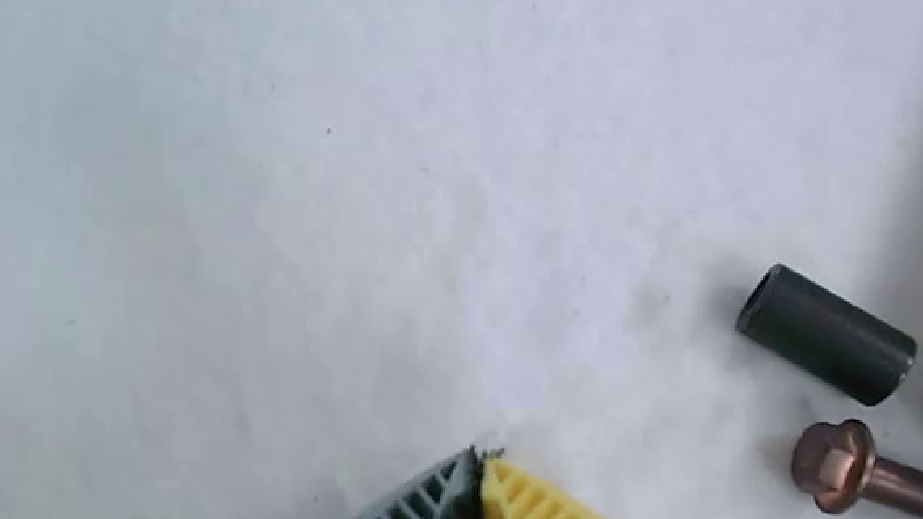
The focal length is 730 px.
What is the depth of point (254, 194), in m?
0.18
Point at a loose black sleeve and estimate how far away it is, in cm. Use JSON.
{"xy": [825, 335], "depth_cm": 15.6}
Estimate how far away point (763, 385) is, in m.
0.17
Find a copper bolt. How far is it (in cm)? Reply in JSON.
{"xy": [904, 485], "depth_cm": 15.2}
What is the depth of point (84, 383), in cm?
16.3
